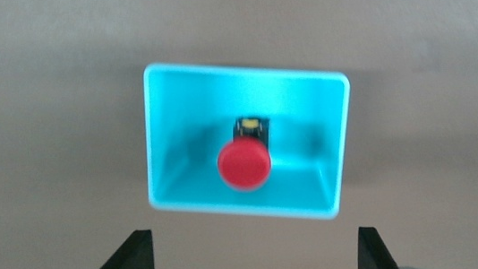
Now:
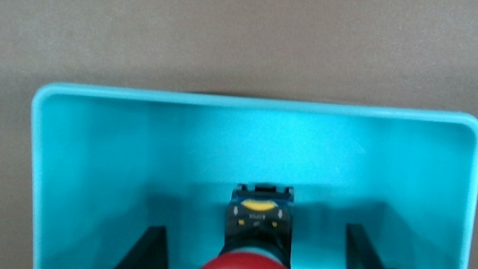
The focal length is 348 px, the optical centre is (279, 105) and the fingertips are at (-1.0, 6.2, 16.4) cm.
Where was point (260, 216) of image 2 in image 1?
[249, 126]
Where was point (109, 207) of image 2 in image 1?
[173, 127]
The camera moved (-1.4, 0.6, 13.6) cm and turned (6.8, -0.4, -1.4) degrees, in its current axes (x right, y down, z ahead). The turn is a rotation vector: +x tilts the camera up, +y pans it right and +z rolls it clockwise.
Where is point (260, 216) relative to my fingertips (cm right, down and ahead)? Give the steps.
In image 1: (249, 126)
Lens distortion: small
With the camera's turn undone = (249, 126) rotated by (-6.8, 0.4, 1.4) degrees = (250, 167)
Parallax in y = 167 - 216 = -49 px
Pixels from centre = 167 - 105 = 62 px
Depth = (focal length * move down - pixels from centre * move ahead) / parallax = (348 * 0.6 - 62 * 13.6) / (-49) = (208.8 - 843.2) / (-49) = -634.4 / (-49) = 12.9 cm
Right of the camera = (x - centre x) * depth / focal length = (260 - 279) * 12.9 / 348 = -0.7 cm
Down from the camera = (y - centre y) * depth / focal length = (216 - 105) * 12.9 / 348 = 4.1 cm
From the fingertips = (right, down, depth) - fingertips = (-0.7, 4.1, 12.9) - (-1.0, 6.2, 16.4) = (0.3, -2.1, -3.5) cm
Between the fingers? no
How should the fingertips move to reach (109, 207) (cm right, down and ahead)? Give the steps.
In image 1: (173, 127)
Lens distortion: small
With the camera's turn undone = (173, 127) rotated by (-6.8, 0.4, 1.4) degrees = (173, 166)
Parallax in x = 173 - 109 = 64 px
Pixels from centre = 173 - 279 = -106 px
Depth = (focal length * move right - pixels from centre * move ahead) / parallax = (348 * (-1.4) - (-106) * 13.6) / 64 = (-487.2 - (-1441.6)) / 64 = 954.4 / 64 = 14.9 cm
Right of the camera = (x - centre x) * depth / focal length = (109 - 279) * 14.9 / 348 = -7.3 cm
Down from the camera = (y - centre y) * depth / focal length = (207 - 105) * 14.9 / 348 = 4.4 cm
From the fingertips = (right, down, depth) - fingertips = (-7.3, 4.4, 14.9) - (-1.0, 6.2, 16.4) = (-6.3, -1.8, -1.5) cm
Between the fingers? no
